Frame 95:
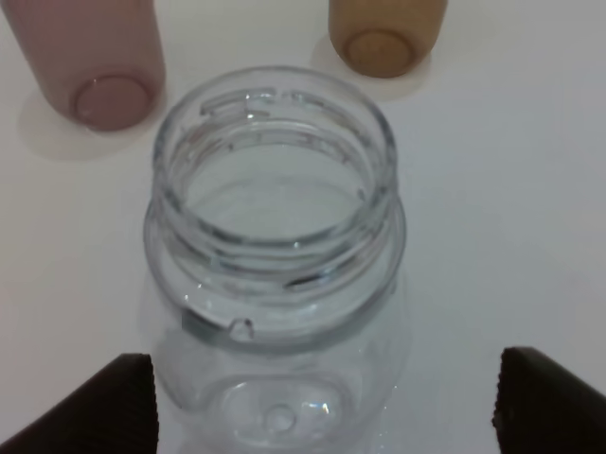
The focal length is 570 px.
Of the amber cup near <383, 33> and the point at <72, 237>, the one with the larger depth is the amber cup near <383, 33>.
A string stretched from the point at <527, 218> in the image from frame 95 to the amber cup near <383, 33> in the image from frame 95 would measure 12 centimeters.
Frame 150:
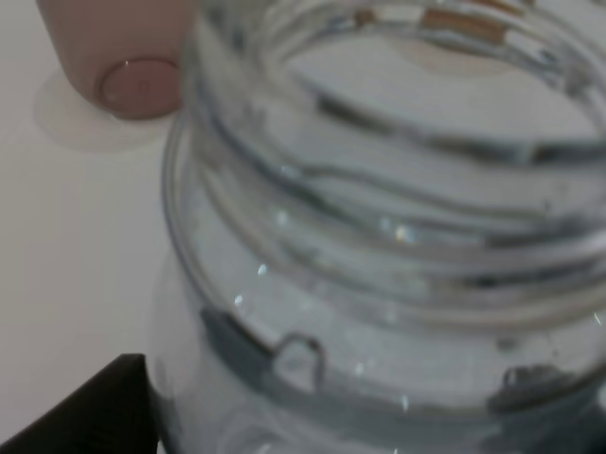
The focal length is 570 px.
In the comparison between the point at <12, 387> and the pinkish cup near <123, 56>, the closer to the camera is the point at <12, 387>.
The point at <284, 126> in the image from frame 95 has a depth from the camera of 31 centimeters.
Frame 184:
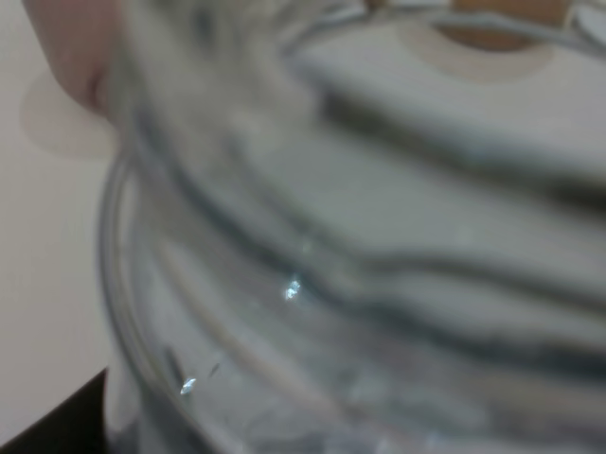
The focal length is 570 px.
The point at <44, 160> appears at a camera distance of 22 centimeters.
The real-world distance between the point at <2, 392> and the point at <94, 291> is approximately 4 centimeters.
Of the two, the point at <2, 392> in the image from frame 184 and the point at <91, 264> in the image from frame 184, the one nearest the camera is the point at <2, 392> in the image from frame 184.
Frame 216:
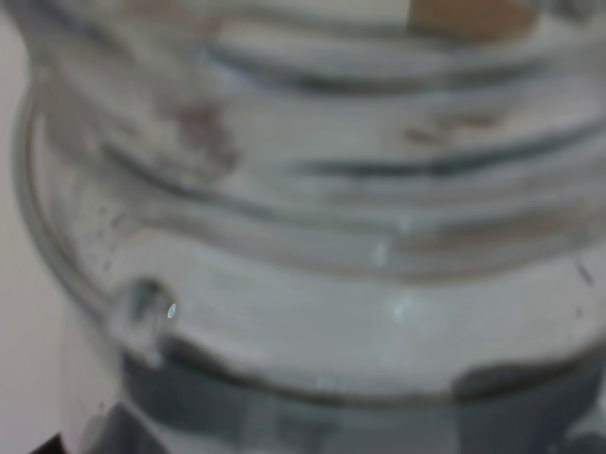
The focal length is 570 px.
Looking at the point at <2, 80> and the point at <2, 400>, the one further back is the point at <2, 80>.
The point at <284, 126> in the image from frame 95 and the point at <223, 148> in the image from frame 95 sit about 3 centimeters from each other.
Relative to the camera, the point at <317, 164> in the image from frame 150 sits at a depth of 26 centimeters.
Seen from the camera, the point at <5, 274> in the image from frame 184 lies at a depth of 19 centimeters.
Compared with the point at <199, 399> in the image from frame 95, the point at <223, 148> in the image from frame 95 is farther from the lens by 8 centimeters.
